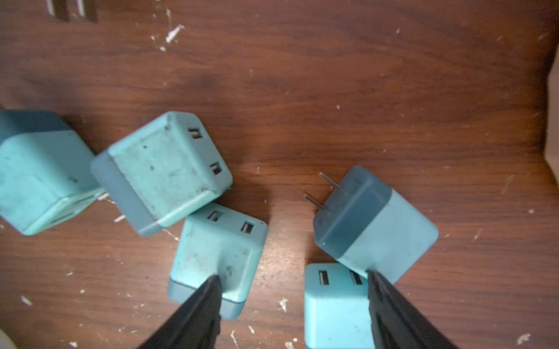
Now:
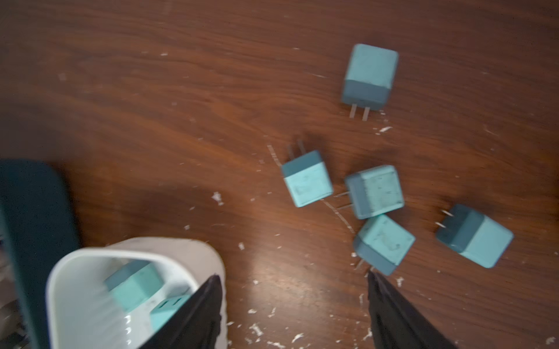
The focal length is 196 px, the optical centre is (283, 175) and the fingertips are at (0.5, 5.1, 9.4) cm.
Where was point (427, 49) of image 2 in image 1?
out of view
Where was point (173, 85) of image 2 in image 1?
out of view
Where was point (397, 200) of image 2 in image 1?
[199, 186]
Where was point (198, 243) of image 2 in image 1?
out of view
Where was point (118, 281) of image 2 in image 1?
out of view
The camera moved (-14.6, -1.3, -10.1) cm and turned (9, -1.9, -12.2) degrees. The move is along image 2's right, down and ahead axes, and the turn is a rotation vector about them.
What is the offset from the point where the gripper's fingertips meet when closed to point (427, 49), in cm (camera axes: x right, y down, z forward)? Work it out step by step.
Same point in image 1: out of view, so can't triangulate
Depth: about 19.7 cm
Right of the camera: about 14.5 cm
Down from the camera: about -11.9 cm
From the fingertips = (right, down, depth) - fingertips = (14.5, -11.9, 19.7) - (0.5, 5.1, 9.4) = (14.0, -17.0, 10.3) cm
Between the fingers? no
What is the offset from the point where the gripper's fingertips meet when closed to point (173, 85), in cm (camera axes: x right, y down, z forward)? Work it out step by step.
Same point in image 1: out of view, so can't triangulate
Depth: about 22.8 cm
Right of the camera: about -12.9 cm
Down from the camera: about -9.8 cm
From the fingertips = (right, down, depth) - fingertips = (-12.9, -9.8, 22.8) - (0.5, 5.1, 9.4) = (-13.4, -14.9, 13.4) cm
Between the fingers? no
